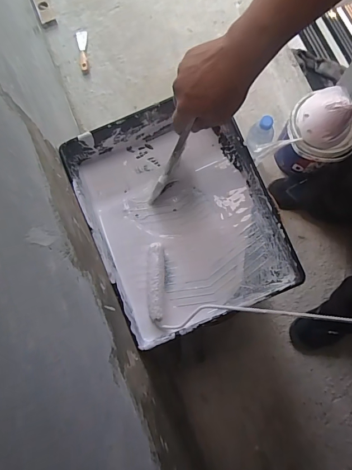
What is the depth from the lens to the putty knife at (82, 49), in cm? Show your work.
Edges: (81, 30), (84, 74)
Physical span parallel to the image plane ≈ 15.2 cm
Span in the image = √((84 − 81)² + (74 − 30)²) = 44 px
Focal length ≈ 350 px
Depth = focal length × physical span / span in the image = 350 × 15.2 / 44 = 120.9 cm
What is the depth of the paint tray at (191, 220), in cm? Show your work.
Edges: (132, 113), (218, 320)
Physical span parallel to the image plane ≈ 36.7 cm
Span in the image = √((218 − 132)² + (320 − 113)²) = 224 px
Depth = focal length × physical span / span in the image = 350 × 36.7 / 224 = 57.3 cm
